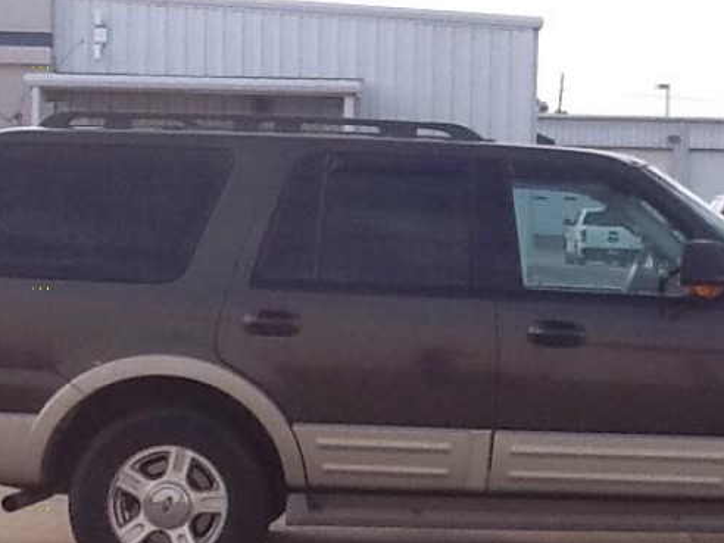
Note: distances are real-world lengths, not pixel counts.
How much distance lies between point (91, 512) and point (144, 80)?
17.9m

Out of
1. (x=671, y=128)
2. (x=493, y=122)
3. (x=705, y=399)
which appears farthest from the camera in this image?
(x=671, y=128)

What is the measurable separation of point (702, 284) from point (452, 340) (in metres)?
1.09

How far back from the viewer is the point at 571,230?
841cm

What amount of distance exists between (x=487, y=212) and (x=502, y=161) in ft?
0.82

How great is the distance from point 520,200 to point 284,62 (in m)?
18.7

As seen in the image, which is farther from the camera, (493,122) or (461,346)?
(493,122)

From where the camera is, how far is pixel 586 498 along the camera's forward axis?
27.1 feet

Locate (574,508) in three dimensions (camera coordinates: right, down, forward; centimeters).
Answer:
(92, 102, 825)

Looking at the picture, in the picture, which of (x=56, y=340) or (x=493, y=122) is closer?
(x=56, y=340)

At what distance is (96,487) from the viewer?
27.0ft

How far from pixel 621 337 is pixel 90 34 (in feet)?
65.7

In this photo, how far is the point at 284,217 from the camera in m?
8.40

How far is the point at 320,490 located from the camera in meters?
8.36

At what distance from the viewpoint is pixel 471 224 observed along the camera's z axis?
8358mm

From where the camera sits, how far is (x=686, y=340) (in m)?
8.12

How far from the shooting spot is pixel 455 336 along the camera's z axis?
817 centimetres

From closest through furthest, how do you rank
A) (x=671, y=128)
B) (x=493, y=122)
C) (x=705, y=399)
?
(x=705, y=399) → (x=493, y=122) → (x=671, y=128)

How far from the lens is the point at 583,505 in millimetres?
8261

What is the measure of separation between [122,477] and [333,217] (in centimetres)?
144

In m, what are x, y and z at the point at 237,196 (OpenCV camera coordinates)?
(-0.54, -0.32, 8.42)

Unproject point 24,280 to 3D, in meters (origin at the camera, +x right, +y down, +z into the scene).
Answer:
(-1.44, 0.04, 8.35)

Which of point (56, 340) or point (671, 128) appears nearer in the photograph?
point (56, 340)
